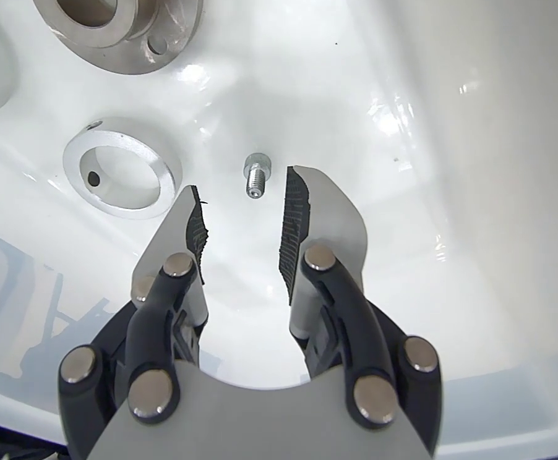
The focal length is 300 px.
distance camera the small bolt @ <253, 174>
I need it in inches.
Around 5.2 inches.

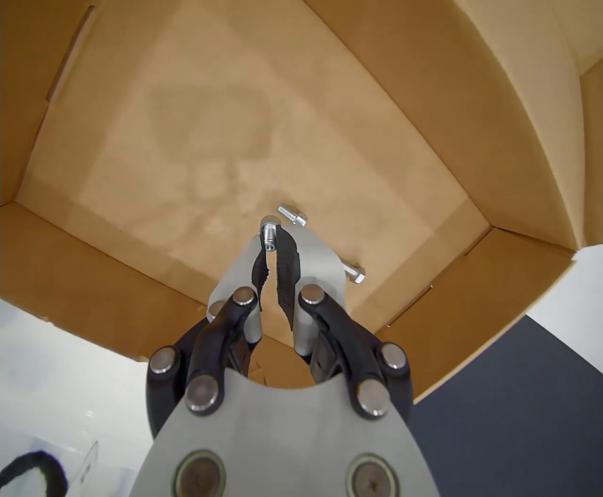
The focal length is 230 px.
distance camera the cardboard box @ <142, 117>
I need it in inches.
Around 5.1 inches.

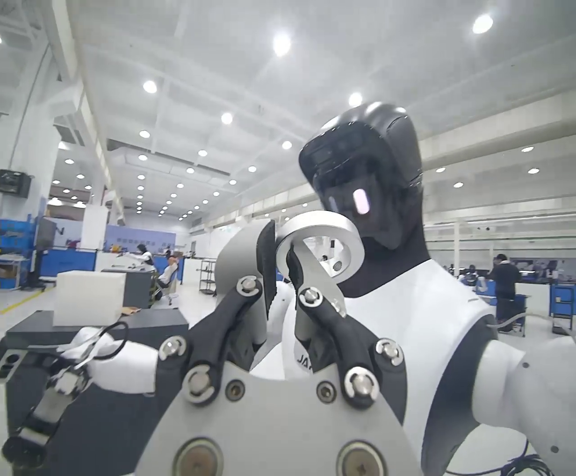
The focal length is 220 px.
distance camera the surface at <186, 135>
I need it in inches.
Around 213.0 inches.

